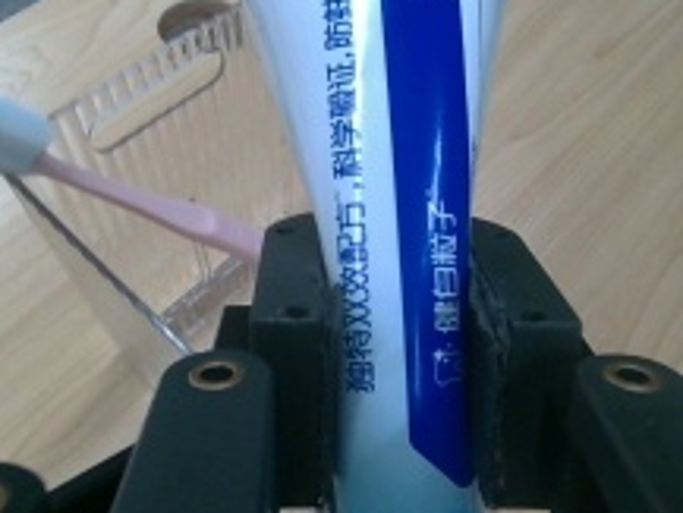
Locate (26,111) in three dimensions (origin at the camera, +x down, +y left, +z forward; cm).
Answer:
(-3.7, 8.0, 17.6)

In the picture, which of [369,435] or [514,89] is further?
[514,89]

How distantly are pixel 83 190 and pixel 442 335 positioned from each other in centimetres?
14.0

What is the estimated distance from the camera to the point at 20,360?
27.3 centimetres

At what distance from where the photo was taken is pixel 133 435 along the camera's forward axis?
0.845 ft

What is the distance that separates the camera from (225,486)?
0.195ft

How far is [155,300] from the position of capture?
0.28 metres

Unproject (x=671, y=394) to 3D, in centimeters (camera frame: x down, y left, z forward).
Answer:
(1.5, -3.6, 7.3)

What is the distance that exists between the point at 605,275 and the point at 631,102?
11.9 cm

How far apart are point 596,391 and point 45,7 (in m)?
0.41

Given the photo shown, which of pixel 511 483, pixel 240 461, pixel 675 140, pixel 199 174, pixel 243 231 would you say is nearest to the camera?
pixel 240 461

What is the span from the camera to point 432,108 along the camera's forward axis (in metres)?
0.09

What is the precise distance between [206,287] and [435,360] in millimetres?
217

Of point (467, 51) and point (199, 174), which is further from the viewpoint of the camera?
point (199, 174)

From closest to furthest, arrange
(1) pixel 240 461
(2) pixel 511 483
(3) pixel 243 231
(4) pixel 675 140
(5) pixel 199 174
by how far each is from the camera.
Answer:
(1) pixel 240 461, (2) pixel 511 483, (3) pixel 243 231, (5) pixel 199 174, (4) pixel 675 140

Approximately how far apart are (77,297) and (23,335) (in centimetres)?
2.6

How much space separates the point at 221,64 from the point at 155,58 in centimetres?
3.0

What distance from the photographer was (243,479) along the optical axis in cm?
6.0

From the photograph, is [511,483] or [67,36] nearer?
[511,483]

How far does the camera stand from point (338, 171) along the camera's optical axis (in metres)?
0.09

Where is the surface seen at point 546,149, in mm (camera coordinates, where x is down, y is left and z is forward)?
(-55, -105, 352)

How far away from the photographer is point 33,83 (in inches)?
14.24

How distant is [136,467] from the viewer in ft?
0.20
